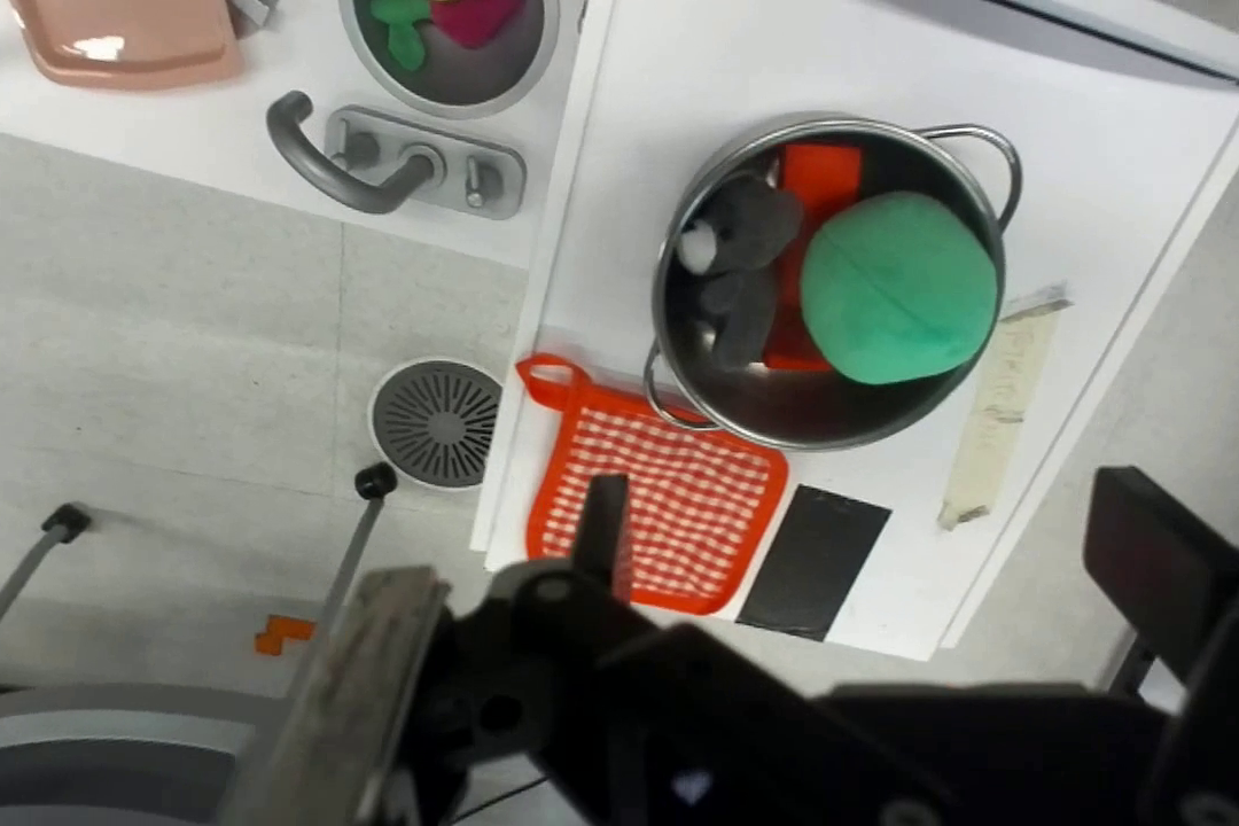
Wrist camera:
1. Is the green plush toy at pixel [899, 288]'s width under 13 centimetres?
yes
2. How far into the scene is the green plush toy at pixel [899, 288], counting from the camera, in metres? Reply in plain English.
The camera sees the green plush toy at pixel [899, 288] at a depth of 0.267 metres.
